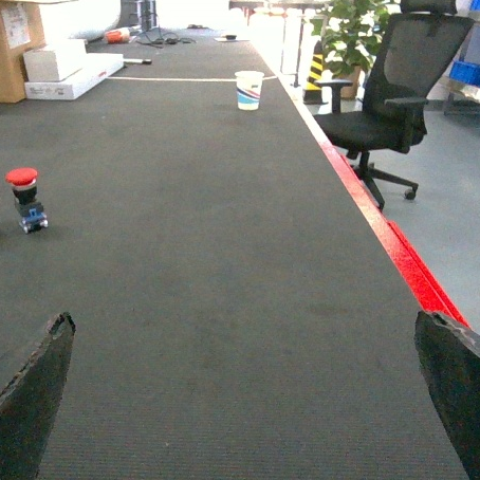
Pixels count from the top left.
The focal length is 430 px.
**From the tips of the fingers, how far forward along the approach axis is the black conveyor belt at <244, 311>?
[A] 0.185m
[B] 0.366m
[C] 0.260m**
[C] 0.260m

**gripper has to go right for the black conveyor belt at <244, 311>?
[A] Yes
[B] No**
[A] Yes

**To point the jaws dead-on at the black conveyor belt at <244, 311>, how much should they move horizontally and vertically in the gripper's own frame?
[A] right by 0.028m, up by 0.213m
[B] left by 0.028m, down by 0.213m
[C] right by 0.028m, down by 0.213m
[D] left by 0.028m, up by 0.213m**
[C] right by 0.028m, down by 0.213m

